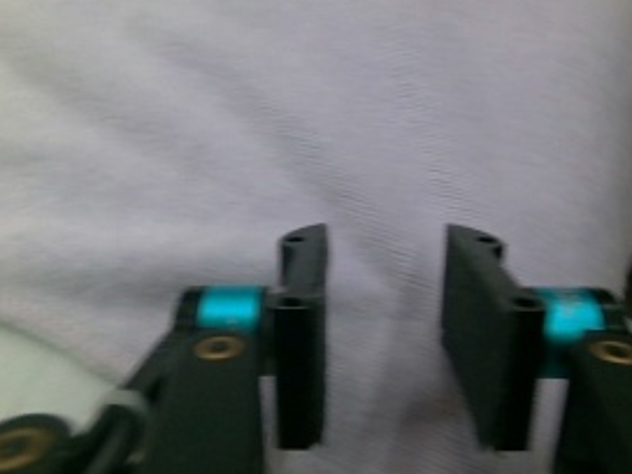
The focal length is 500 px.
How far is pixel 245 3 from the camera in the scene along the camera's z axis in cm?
16.8

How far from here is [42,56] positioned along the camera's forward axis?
15.7 cm

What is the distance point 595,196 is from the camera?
138mm

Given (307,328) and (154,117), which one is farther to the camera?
(154,117)

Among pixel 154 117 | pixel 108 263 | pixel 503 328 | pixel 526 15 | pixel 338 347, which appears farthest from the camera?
pixel 526 15

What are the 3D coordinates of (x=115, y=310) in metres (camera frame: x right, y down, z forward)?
(-0.046, 0.017, 0.117)

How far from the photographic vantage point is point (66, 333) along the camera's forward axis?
0.378ft

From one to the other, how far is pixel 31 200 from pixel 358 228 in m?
0.085

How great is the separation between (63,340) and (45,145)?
0.192 feet

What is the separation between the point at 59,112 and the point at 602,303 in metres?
0.145

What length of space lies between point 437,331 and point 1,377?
0.313 feet

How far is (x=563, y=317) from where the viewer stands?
7.5cm

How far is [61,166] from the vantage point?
13.8 centimetres

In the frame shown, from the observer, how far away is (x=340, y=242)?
0.117m

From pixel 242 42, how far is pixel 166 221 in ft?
0.236

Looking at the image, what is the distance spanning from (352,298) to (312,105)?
63 millimetres

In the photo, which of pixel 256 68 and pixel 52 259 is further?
pixel 256 68

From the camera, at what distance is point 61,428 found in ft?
0.196

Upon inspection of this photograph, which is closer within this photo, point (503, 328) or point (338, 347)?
point (503, 328)

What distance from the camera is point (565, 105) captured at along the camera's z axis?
0.503ft

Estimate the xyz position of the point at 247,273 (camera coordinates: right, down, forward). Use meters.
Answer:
(-0.014, 0.008, 0.108)

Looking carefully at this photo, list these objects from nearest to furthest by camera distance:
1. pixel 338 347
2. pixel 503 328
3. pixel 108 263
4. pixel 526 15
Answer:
pixel 503 328, pixel 338 347, pixel 108 263, pixel 526 15

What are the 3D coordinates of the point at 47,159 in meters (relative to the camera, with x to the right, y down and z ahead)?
(-0.073, -0.021, 0.139)
